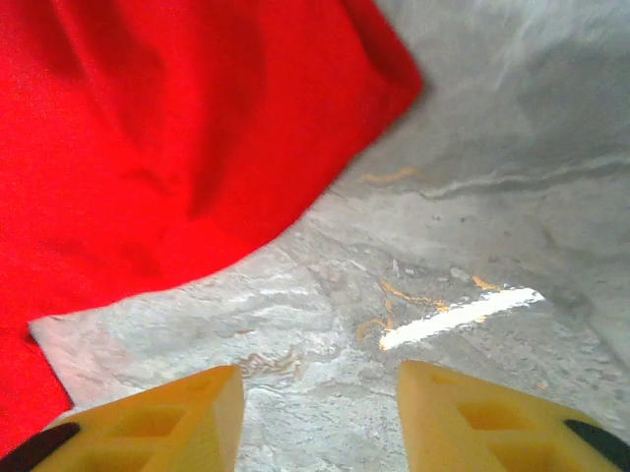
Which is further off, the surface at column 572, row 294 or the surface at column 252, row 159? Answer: surface at column 252, row 159
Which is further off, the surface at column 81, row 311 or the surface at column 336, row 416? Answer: surface at column 81, row 311
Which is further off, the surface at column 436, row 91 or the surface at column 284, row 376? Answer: surface at column 284, row 376
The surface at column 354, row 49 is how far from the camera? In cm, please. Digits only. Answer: 10.7
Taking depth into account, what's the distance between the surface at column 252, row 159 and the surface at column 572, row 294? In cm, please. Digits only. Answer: 10.9
